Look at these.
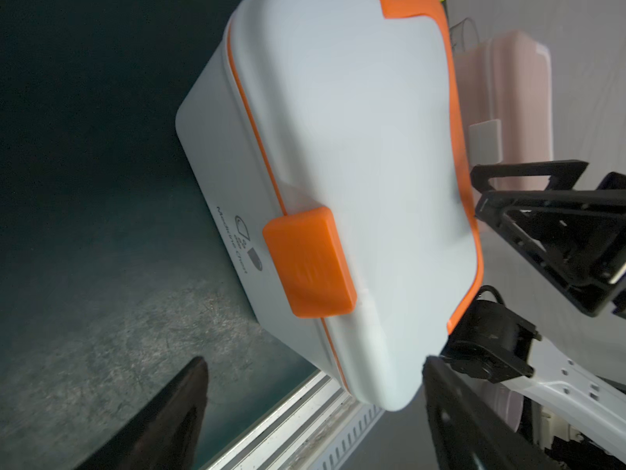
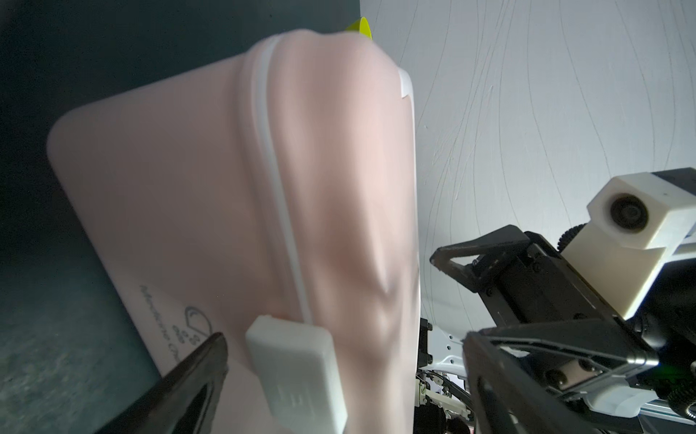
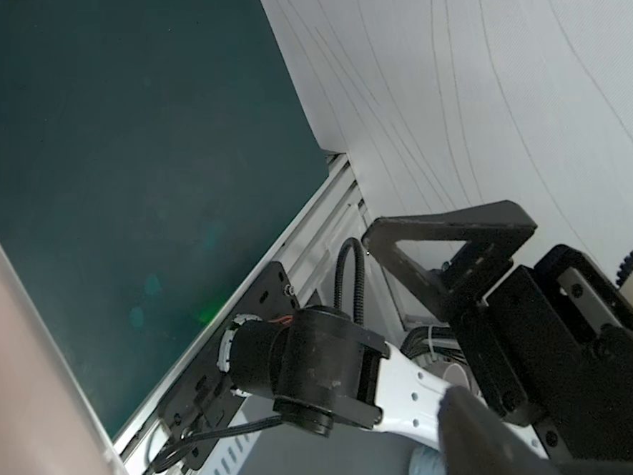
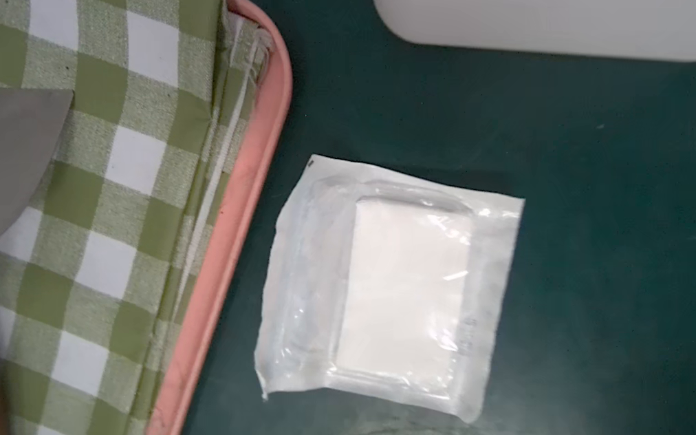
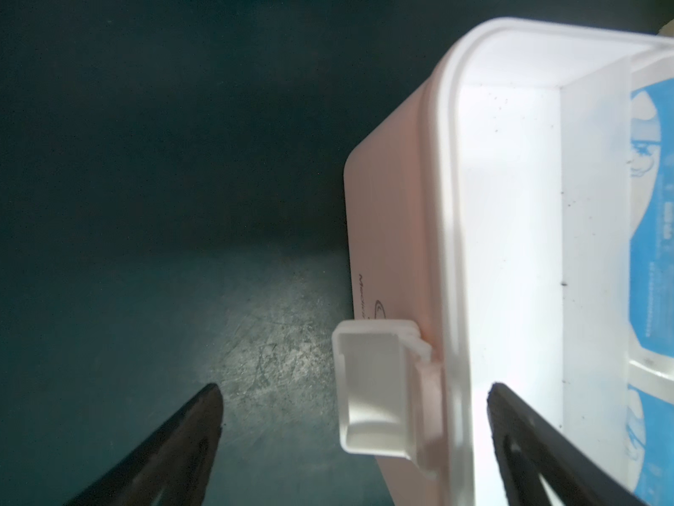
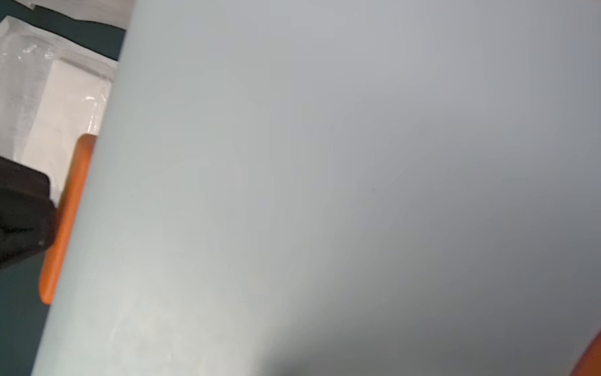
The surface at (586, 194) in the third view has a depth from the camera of 57.5 cm.
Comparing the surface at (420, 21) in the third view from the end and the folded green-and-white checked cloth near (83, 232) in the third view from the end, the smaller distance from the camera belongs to the surface at (420, 21) in the third view from the end.
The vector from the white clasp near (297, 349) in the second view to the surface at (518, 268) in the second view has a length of 18.8 cm.
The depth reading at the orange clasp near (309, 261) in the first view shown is 12.4 cm.
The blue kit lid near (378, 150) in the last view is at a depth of 10.1 cm.
